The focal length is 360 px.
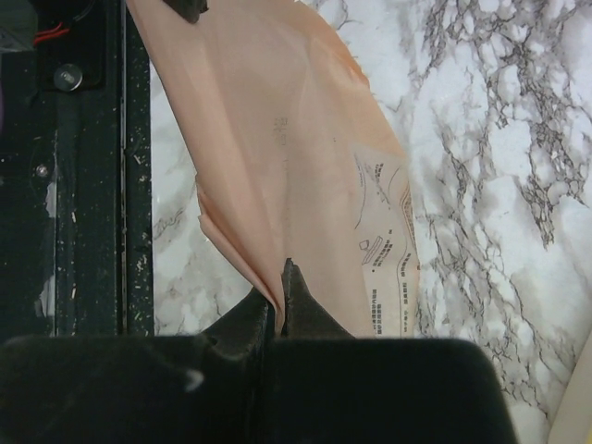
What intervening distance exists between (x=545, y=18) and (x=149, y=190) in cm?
44.1

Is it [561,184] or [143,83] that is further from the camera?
[143,83]

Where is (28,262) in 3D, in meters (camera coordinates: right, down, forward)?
(-0.267, 0.038, 0.355)

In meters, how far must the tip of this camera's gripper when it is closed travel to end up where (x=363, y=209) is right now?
0.08

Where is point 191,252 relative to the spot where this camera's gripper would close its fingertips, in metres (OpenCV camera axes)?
(-0.097, 0.008, 0.203)

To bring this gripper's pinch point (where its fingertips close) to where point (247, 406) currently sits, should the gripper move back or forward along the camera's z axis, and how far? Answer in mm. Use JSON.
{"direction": "back", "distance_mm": 93}

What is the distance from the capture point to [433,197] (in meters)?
0.35

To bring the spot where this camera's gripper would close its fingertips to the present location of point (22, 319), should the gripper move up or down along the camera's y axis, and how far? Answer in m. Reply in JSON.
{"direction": "down", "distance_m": 0.073}

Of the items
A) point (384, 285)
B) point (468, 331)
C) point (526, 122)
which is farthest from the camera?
point (526, 122)

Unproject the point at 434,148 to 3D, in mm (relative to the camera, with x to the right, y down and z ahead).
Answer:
(133, -74, 355)

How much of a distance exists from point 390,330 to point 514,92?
0.28 metres

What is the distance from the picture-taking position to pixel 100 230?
359 mm

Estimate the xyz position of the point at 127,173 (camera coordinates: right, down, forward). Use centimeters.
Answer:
(-17.5, -5.2, 36.9)

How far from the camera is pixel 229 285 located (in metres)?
0.35

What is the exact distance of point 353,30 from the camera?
0.38 metres

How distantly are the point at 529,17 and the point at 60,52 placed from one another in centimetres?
49.1

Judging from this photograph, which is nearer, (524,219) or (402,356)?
(402,356)

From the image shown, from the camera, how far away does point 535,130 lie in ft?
1.16

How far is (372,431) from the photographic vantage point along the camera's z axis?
0.03m

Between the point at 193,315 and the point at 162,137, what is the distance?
0.595 feet

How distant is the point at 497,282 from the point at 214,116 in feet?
1.08

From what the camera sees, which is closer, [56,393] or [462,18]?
[56,393]

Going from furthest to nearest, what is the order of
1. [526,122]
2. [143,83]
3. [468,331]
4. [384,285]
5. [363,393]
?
[143,83] → [526,122] → [468,331] → [384,285] → [363,393]

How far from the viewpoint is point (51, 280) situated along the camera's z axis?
0.35 m

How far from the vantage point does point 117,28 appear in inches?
15.22

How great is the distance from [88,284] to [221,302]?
0.439 ft

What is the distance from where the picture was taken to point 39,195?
0.36m
